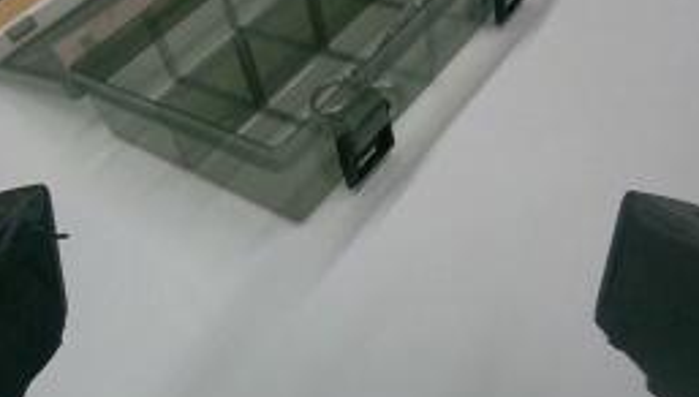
Q: What's the camera's distance to the box at (257,47)? [cm] Format: JSON
A: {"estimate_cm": 26.6}
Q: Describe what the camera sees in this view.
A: A translucent, grey-green plastic case with inner dividers rests on a plain white surface near the top of the view. It has black latches along one side, and a ring-shaped item shows near one of them. The dark fingers of the gripper appear at the left and right edges.
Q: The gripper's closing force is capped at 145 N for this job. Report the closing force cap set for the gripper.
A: The closing force is capped at 145 N.
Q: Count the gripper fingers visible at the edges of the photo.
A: Two gripper fingers are visible.
Q: Please tell me the depth of the spot at pixel (597,218) as seen from the camera. [cm] Format: JSON
A: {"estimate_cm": 21.0}
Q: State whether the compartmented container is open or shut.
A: Open
